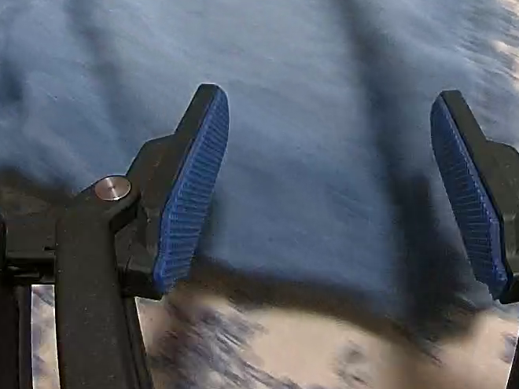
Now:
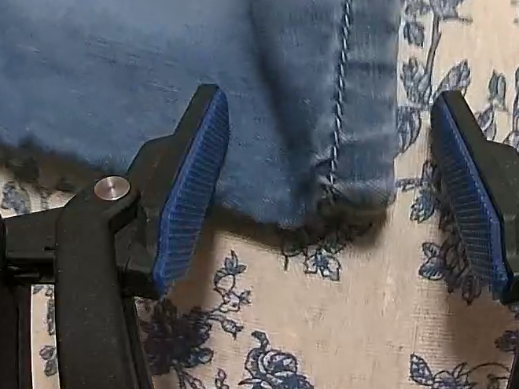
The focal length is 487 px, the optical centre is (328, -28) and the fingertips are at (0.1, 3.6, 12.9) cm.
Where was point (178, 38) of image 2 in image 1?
[309, 154]
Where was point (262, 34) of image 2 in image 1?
[395, 165]
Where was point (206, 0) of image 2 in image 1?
[334, 121]
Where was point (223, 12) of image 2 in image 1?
[352, 136]
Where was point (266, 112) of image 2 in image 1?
[383, 224]
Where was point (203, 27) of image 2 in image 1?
[334, 147]
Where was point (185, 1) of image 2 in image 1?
[314, 119]
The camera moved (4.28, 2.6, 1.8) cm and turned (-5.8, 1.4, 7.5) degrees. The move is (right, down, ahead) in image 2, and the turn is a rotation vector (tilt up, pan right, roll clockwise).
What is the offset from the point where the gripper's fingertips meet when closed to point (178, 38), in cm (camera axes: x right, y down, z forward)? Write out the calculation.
In image 1: (309, 154)
Lens distortion: small
Without the rotation = (309, 154) rotated by (5.8, -1.4, -7.5) degrees = (318, 102)
Disparity in x = 318 − 178 = 140 px
Pixels from centre = 318 − 328 = -10 px
Depth = (focal length × move right − pixels from centre × move ahead) / disparity = (487 × 4.28 − (-10) × 1.8) / 140 = (2084.36 − (-18)) / 140 = 2102.36 / 140 = 15.0 cm
Right of the camera ≈ -4.8 cm
Down from the camera ≈ 2.1 cm
Offset = (right, down, depth) − fingertips = (-4.8, 2.1, 15.0) − (0.1, 3.6, 12.9) = (-4.9, -1.5, 2.1) cm
Between the fingers? no
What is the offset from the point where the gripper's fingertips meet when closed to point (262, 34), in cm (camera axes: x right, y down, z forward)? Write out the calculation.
In image 1: (395, 165)
Lens distortion: noticeable, but triangulation still works here
Without the rotation = (395, 165) rotated by (5.8, -1.4, -7.5) degrees = (401, 100)
Disparity in x = 401 − 262 = 139 px
Pixels from centre = 401 − 328 = 73 px
Depth = (focal length × move right − pixels from centre × move ahead) / disparity = (487 × 4.28 − 73 × 1.8) / 139 = (2084.36 − 131.4) / 139 = 1952.96 / 139 = 14.1 cm
Right of the camera = (x − centre x) × depth / focal length = (262 − 328) × 14.1 / 487 = -1.9 cm
Down from the camera = (y − centre y) × depth / focal length = (34 − (-28)) × 14.1 / 487 = 1.8 cm
Offset = (right, down, depth) − fingertips = (-1.9, 1.8, 14.1) − (0.1, 3.6, 12.9) = (-2.0, -1.8, 1.2) cm
Between the fingers? no
